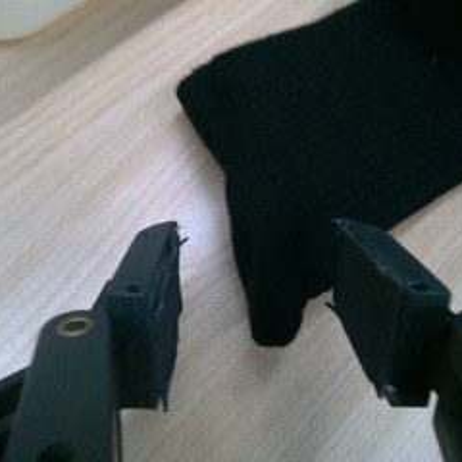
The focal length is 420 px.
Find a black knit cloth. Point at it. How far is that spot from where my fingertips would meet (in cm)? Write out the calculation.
Where the fingertips would meet: at (251, 258), depth ≈ 11.4 cm
Black knit cloth: at (355, 110), depth ≈ 15.2 cm
Forward = object depth - fingertip depth = 15.2 - 11.4 = 3.8 cm
Right of the fingertips ≈ 4.1 cm
Down from the fingertips ≈ -5.1 cm
Total distance = sqrt(forward^2 + right^2 + down^2) = sqrt(3.8^2 + 4.1^2 + (-5.1)^2) = 7.6 cm
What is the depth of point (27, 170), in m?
0.143
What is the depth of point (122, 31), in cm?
16.5
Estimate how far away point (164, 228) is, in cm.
10.2
